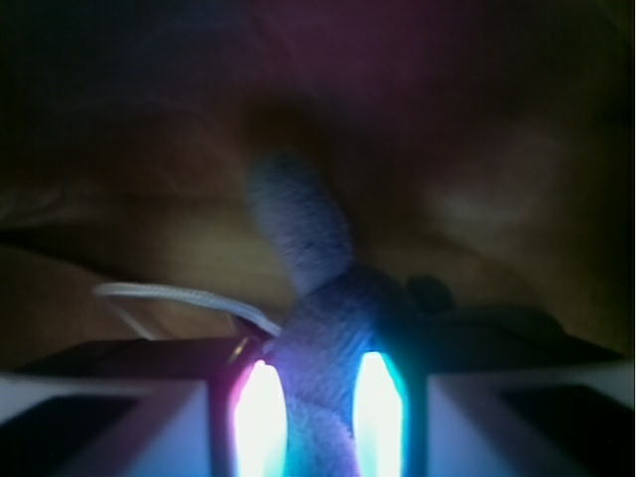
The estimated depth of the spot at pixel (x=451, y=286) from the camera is 4 in.
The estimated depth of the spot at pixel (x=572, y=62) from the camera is 3 in.
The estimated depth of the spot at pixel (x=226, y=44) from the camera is 4 in.
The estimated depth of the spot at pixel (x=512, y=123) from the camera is 4 in.
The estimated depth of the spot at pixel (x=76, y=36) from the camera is 4 in.
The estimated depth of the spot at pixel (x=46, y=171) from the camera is 4 in.
